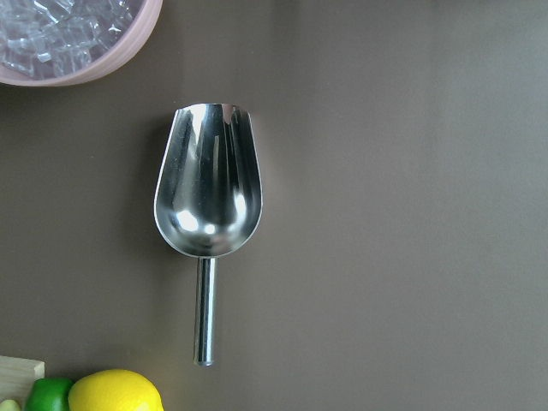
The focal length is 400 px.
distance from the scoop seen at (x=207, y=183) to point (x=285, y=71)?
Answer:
I'd say 0.132 metres.
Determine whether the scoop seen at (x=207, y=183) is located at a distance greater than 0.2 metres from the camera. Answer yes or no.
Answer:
Yes
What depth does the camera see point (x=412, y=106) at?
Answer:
Approximately 0.381 metres.
